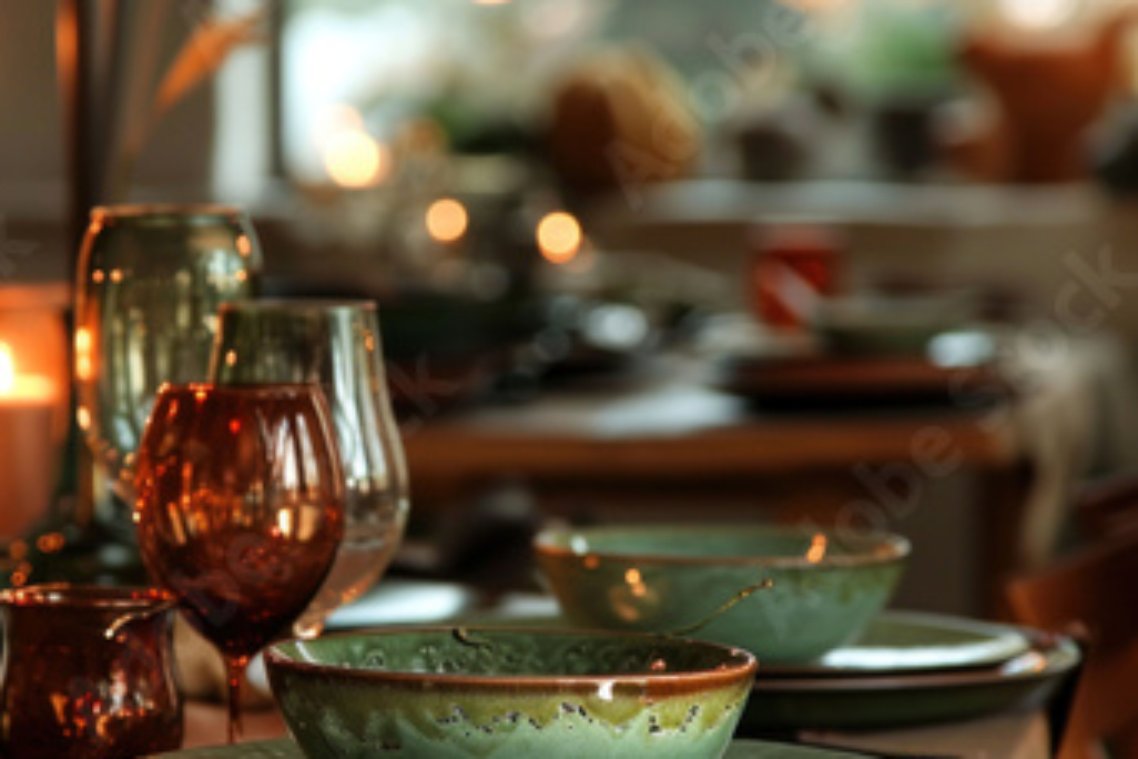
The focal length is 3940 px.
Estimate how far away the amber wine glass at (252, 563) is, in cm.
160.3
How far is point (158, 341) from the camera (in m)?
1.844
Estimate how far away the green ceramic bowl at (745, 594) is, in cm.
175.7
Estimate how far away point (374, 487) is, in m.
1.721
